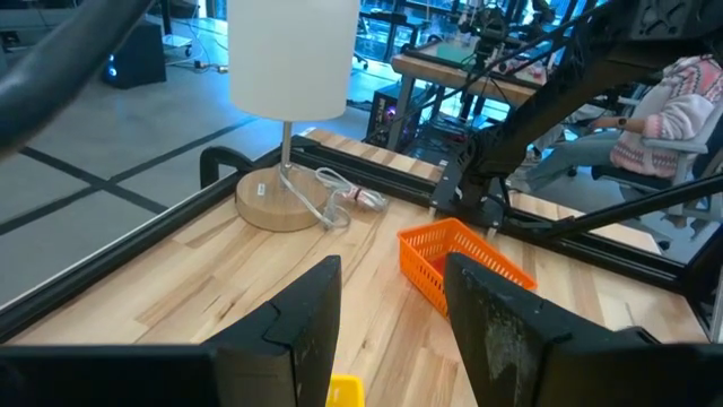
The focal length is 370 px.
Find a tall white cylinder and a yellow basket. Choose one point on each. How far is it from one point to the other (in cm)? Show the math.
Tall white cylinder: pixel (292, 35), depth ≈ 40.7 cm
Yellow basket: pixel (353, 389), depth ≈ 29.6 cm
Gap in the image plane ≈ 34.7 cm
Depth gap = 40.7 - 29.6 = 11.1 cm
Total distance = √(gap in the image plane² + depth gap²) = √(34.7² + 11.1²) = 36.4 cm
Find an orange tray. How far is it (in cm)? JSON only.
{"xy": [443, 237], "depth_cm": 54.7}
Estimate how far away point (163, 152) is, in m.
2.41
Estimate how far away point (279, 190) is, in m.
0.57
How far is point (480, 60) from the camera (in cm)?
189.7
